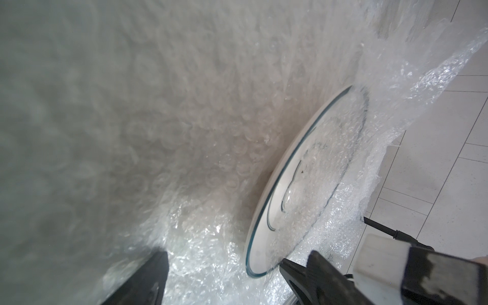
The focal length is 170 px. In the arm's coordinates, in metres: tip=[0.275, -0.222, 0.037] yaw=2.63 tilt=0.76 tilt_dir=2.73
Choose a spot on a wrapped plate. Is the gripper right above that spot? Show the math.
Wrapped plate: pixel (304, 185)
Going straight down, the gripper lands at: (216, 228)
Offset right in the picture ≈ 0.098 m
Offset up in the picture ≈ -0.008 m, ignoring height (the point only appears above the landing spot because of the viewpoint)
Picture right, in the arm's axes = (cos(yaw), sin(yaw)) = (cos(2.63), sin(2.63)) = (-0.872, 0.490)
Picture up, in the arm's axes = (-sin(yaw), cos(yaw)) = (-0.490, -0.872)
Move = offset right · picture right + offset up · picture up = 0.098 · (-0.872, 0.490) + (-0.008) · (-0.490, -0.872) = (-0.082, 0.055) m
New position = tip + move = (0.275, -0.222) + (-0.082, 0.055) = (0.193, -0.167) m
Distance to move = √((-0.082)² + 0.055²) = 0.099 m
Lined up (within 0.02 m)? 0.099 ≥ 0.02, so no
